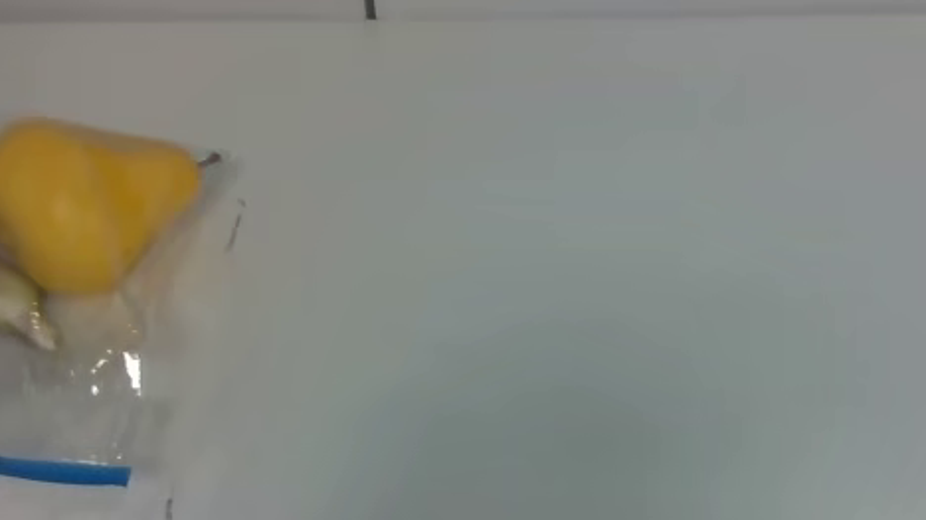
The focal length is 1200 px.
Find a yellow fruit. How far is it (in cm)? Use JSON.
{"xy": [76, 198], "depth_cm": 49.9}
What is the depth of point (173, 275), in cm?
54.9
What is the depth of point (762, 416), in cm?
50.0
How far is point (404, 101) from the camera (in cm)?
64.3
